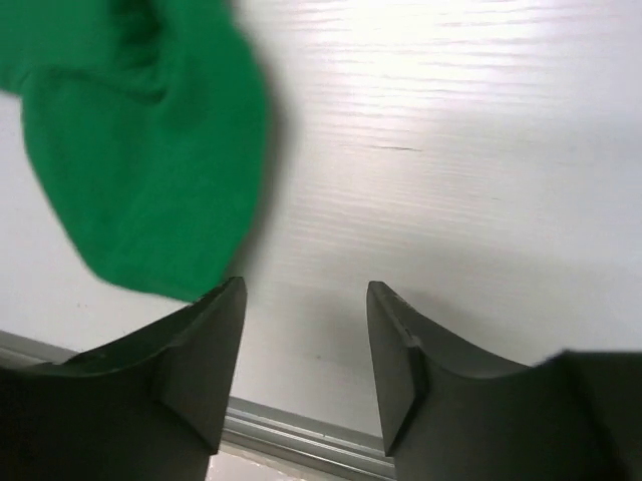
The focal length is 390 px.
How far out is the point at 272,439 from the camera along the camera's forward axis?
0.790ft

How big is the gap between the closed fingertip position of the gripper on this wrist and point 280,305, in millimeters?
72

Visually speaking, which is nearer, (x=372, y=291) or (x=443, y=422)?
(x=443, y=422)

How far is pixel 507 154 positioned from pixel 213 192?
0.477ft

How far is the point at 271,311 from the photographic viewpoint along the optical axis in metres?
0.221

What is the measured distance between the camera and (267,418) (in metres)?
0.239

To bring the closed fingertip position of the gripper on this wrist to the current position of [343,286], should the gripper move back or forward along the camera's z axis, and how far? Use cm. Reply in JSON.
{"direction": "forward", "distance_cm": 5.5}

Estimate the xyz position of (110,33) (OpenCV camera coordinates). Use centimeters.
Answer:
(-11.3, -11.5, 20.9)

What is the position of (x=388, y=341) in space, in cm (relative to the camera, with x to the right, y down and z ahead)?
(1.9, 2.6, 10.8)

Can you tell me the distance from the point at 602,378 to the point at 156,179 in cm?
22.7

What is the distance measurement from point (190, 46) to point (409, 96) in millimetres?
108

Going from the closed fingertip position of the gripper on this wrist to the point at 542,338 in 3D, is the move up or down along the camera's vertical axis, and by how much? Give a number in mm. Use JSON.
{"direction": "down", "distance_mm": 26}

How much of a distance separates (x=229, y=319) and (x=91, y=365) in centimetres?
6.3

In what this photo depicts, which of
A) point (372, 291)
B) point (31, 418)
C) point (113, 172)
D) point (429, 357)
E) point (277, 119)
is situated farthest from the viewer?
point (113, 172)

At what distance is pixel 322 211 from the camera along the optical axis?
199 millimetres

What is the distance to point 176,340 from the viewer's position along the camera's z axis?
87mm

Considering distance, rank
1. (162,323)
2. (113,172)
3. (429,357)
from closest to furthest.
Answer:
(429,357) → (162,323) → (113,172)

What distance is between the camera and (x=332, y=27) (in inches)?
7.03

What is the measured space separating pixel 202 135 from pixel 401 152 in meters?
0.105

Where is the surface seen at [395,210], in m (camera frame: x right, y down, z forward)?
(0.036, -0.017, 0.188)

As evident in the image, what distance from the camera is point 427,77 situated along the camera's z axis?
0.563 feet

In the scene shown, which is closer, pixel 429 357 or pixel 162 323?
pixel 429 357

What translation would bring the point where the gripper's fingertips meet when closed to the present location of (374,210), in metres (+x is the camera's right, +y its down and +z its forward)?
(0.032, -0.034, 0.042)

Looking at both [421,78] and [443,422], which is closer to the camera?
[443,422]

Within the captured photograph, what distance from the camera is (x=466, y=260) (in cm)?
18.3

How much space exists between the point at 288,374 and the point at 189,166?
13.0 cm

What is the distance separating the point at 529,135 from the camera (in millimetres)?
165
